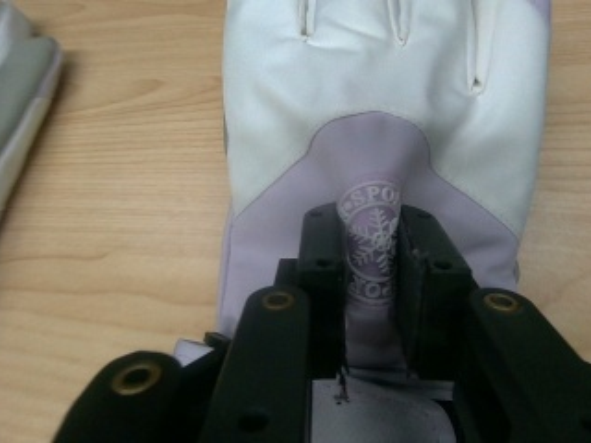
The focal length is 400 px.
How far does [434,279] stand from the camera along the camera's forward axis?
0.239ft

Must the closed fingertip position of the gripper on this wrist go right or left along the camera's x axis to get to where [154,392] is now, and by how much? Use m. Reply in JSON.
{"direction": "left", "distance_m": 0.037}

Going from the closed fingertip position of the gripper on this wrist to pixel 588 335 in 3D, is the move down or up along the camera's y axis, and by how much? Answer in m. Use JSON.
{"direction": "down", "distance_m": 0.033}

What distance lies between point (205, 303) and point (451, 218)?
100mm

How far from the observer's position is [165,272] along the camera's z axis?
0.567 feet

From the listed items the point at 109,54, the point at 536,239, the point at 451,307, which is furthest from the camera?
the point at 109,54

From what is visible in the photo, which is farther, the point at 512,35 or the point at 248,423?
the point at 512,35

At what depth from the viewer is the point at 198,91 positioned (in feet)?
0.69

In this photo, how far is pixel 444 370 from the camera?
77 millimetres

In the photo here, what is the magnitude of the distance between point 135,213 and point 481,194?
146mm

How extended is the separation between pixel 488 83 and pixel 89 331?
17.5cm

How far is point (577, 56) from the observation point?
17.3cm

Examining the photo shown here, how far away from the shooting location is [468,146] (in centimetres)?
11.5

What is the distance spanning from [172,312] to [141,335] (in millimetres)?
15

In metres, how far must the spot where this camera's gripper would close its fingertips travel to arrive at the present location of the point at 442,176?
0.03

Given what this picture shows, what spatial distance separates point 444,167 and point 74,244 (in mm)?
162

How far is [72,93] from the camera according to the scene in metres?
0.23

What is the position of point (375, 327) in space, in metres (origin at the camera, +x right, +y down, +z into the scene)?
(0.019, 0.025, 0.093)

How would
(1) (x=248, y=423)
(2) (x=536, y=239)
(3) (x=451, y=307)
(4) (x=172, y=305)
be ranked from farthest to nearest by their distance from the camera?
(4) (x=172, y=305), (2) (x=536, y=239), (3) (x=451, y=307), (1) (x=248, y=423)

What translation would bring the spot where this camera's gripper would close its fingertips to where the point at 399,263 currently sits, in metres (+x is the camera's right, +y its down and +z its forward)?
(0.006, 0.003, -0.021)

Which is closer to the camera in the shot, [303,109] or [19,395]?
[303,109]

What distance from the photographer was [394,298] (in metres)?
0.09

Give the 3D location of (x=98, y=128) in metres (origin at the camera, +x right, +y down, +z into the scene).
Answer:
(-0.100, -0.048, 0.213)

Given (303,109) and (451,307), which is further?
(303,109)

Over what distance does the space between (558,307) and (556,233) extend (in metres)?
0.03

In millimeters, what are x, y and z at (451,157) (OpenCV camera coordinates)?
(46, -19, 116)

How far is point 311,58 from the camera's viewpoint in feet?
0.39
